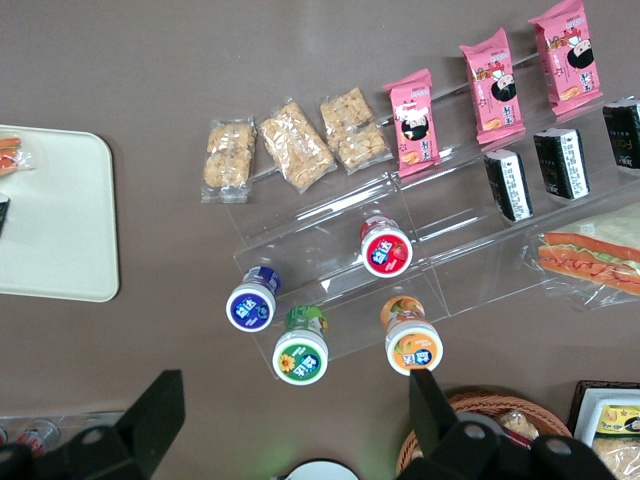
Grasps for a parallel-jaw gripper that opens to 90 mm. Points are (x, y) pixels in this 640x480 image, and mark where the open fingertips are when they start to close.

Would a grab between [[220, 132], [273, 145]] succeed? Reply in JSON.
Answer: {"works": false, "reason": "finger_hits_object"}

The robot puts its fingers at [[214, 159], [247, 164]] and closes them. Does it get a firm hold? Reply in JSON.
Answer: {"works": false, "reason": "too_narrow"}

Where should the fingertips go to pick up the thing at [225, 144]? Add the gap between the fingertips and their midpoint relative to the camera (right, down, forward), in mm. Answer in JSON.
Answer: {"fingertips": [[201, 158], [260, 164]], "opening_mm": 84, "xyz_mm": [-132, -112, 542]}

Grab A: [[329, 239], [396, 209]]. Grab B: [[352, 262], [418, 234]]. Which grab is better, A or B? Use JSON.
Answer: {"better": "B", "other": "slips"}

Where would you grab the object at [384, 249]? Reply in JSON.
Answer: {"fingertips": [[353, 258], [415, 233]]}

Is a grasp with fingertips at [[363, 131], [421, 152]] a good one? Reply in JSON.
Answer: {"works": false, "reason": "finger_hits_object"}

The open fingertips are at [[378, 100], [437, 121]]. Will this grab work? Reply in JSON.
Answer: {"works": true}

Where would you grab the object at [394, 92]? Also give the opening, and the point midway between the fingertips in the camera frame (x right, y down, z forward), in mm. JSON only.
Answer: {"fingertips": [[383, 119], [443, 149]], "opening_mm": 90, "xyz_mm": [118, -140, 507]}

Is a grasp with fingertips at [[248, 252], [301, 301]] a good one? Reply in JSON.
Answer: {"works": false, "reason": "slips"}

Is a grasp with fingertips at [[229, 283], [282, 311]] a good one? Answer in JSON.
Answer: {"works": true}

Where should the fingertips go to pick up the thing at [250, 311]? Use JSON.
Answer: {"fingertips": [[227, 285], [283, 312]]}

